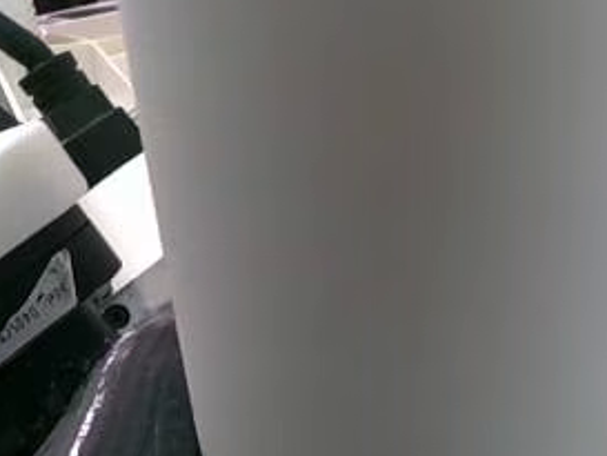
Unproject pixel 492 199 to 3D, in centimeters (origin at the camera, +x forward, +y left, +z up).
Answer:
(5.1, -1.1, 0.2)

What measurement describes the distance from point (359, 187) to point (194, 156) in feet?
0.036

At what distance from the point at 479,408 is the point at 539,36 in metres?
0.022

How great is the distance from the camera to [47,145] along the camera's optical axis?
14.6 cm

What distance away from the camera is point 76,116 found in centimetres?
16.7

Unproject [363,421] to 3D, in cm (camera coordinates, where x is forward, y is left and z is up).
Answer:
(5.5, -0.4, -1.2)

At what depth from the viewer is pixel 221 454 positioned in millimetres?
61

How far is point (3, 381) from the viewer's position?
6.35 inches

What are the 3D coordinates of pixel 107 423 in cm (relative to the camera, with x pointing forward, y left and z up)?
(6.5, 1.4, -1.4)

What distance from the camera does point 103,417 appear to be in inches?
2.60

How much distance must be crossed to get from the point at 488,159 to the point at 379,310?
11 millimetres

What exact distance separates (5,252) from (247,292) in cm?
10.1

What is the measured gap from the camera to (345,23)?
0.050m

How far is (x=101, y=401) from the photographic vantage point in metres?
0.069

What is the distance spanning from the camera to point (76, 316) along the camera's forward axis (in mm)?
167

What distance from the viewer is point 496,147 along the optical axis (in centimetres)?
5.1
